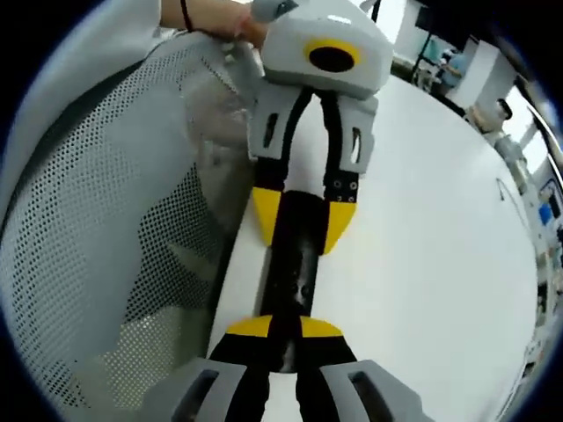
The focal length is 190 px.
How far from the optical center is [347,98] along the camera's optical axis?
10.1cm

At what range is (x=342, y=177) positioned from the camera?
0.120 m

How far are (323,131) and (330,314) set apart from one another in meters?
0.224

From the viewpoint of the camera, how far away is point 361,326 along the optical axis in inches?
5.34

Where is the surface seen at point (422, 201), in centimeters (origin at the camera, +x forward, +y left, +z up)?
(19.3, -18.4, 3.2)

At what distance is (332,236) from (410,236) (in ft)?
0.366

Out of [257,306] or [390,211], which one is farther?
[390,211]

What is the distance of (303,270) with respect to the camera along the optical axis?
5.23 inches

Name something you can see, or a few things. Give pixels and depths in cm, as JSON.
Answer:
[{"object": "remote", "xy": [293, 264], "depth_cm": 13.4}]

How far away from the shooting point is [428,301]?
0.143 meters

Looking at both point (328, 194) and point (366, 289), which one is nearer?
point (328, 194)

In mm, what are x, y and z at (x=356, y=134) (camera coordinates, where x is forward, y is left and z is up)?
(115, -53, 66)

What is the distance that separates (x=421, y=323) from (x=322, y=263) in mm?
132

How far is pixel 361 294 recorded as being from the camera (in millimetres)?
148

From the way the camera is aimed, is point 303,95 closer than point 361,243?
Yes

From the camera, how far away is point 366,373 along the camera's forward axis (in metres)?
0.045

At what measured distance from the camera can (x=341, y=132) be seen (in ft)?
0.367

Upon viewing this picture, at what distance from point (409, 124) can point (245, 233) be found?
380 millimetres
